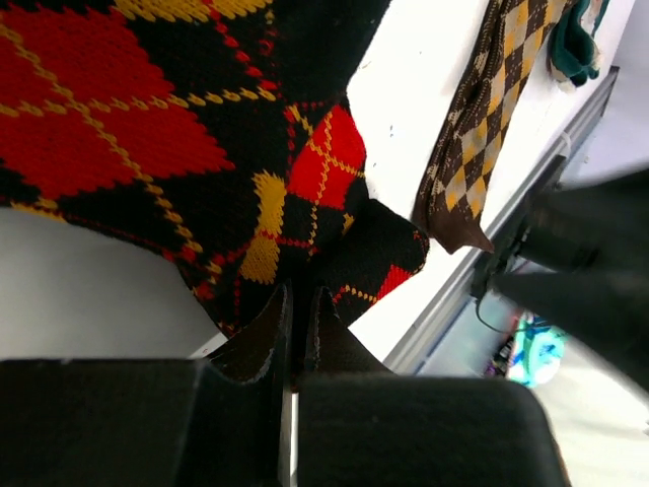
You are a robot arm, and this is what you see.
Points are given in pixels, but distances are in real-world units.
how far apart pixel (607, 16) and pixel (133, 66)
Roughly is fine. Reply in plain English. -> A straight line from pixel (607, 16) to pixel (133, 66) would be 18 inches long.
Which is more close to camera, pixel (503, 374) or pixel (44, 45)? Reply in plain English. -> Comparing how far pixel (503, 374) and pixel (44, 45) are from the camera, the nearer is pixel (44, 45).
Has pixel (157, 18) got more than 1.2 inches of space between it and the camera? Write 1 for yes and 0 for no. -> 1
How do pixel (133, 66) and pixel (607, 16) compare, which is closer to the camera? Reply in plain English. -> Of the two, pixel (133, 66) and pixel (607, 16), the one nearest the camera is pixel (133, 66).
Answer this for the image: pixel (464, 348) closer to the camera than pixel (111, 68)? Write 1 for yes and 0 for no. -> 0
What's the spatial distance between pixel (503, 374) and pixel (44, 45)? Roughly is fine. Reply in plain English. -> Pixel (503, 374) and pixel (44, 45) are 36 inches apart.
